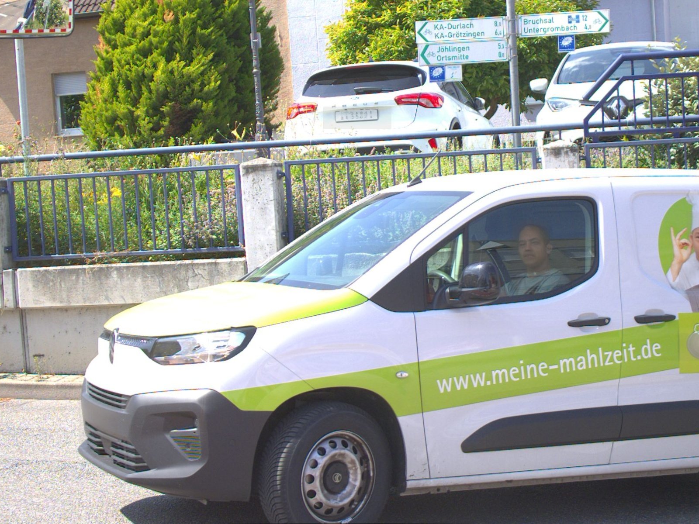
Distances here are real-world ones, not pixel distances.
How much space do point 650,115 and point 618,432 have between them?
7.51 m

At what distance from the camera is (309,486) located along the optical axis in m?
6.92

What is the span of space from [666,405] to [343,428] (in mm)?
1700

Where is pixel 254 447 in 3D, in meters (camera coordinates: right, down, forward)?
(-0.43, 0.84, 6.82)

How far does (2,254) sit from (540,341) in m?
7.25

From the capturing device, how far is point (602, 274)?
777 cm

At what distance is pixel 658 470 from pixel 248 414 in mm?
2157

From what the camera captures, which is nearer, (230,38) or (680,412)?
(680,412)

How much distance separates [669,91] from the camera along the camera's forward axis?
1335 cm

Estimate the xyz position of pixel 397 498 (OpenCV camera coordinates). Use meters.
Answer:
(0.23, 1.11, 7.04)

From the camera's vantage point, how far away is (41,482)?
28.8 ft

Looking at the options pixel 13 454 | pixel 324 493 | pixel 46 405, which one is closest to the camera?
pixel 324 493

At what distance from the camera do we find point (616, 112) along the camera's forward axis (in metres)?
12.3

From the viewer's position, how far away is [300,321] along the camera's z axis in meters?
6.92

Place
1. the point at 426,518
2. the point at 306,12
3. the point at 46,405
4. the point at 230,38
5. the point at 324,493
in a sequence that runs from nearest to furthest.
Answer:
the point at 324,493 → the point at 426,518 → the point at 46,405 → the point at 230,38 → the point at 306,12

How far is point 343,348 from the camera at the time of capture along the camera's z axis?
6930 millimetres

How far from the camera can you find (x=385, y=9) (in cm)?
2688

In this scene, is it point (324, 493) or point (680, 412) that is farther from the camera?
point (680, 412)

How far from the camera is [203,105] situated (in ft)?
93.4

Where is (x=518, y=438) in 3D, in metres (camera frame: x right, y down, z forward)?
(0.81, 0.84, 7.16)

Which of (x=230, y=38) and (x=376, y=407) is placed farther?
(x=230, y=38)

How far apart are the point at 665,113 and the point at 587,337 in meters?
6.15

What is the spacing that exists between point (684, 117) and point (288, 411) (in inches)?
288
